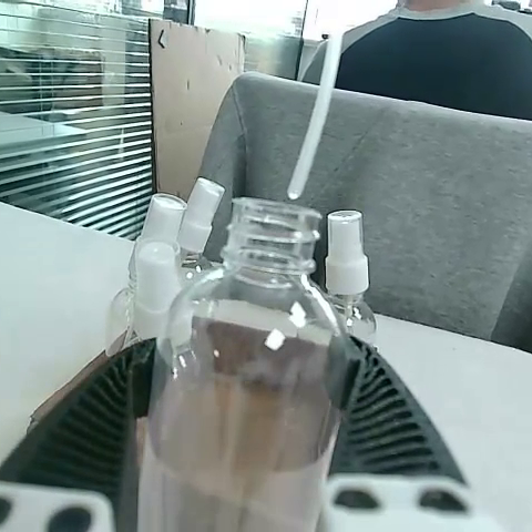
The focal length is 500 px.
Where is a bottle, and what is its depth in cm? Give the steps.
Location: (346, 263)
Edges: (326, 282), (368, 276)
Size in pixels = √((368 - 326)² + (282 - 276)²) = 42 px
True size ≈ 2.3 cm
Distance from the camera = focal length · true size / size in pixels = 500 · 2.3 / 42 = 27.4 cm
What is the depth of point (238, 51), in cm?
152.8
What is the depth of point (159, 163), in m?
1.295
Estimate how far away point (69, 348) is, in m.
0.383
